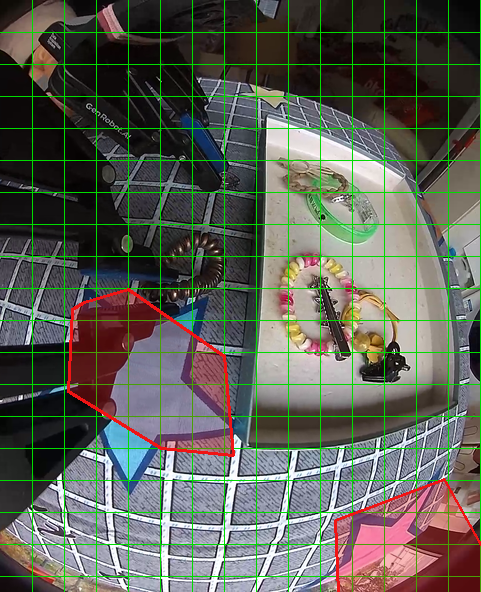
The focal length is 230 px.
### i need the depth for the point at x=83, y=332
6.2 cm.

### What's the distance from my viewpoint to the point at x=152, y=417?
11.6 cm.

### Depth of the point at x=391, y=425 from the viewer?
10.2 cm.

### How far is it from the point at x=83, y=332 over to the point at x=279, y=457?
13.4 cm.

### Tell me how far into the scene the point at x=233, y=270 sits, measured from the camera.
15.9 cm.

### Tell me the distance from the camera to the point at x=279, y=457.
11.4 cm.

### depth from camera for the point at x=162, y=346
13.3 cm.

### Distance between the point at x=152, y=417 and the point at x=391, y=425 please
15.6 cm.

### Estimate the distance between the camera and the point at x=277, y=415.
12.4 cm.

